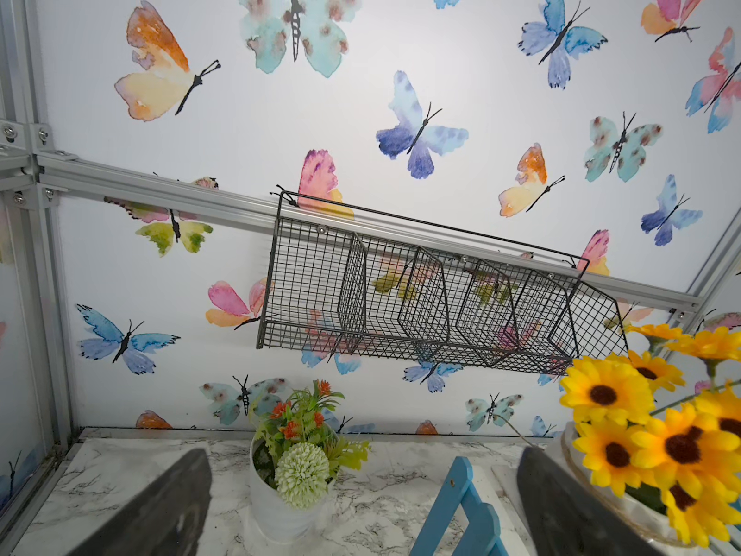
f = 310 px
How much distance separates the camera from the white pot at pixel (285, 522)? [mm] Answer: 408 mm.
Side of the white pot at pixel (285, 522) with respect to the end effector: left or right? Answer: Left.
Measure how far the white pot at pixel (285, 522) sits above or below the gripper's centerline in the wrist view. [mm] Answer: 358 mm down.
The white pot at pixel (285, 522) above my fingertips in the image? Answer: No.
